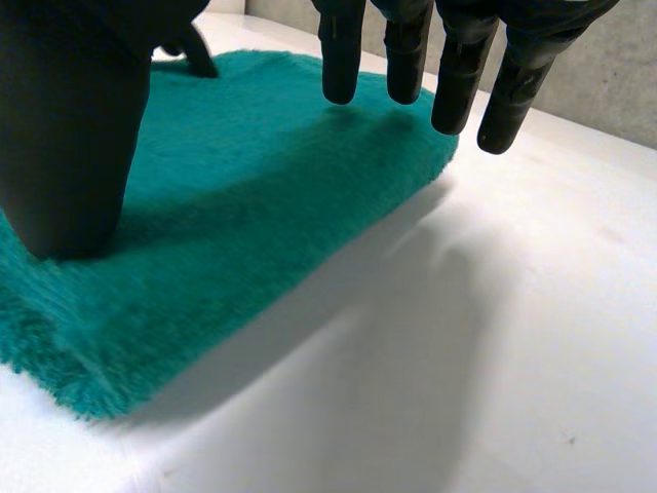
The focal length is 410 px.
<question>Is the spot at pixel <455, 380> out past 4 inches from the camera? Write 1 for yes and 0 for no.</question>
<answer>1</answer>
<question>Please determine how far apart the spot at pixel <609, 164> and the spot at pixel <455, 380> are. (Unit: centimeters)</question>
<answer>Roughly 36 centimeters</answer>
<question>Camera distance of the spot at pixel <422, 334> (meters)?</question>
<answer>Roughly 0.17 meters</answer>
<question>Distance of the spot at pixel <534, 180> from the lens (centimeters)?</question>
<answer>Roughly 33 centimeters</answer>
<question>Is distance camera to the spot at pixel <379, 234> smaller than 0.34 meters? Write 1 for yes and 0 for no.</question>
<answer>1</answer>
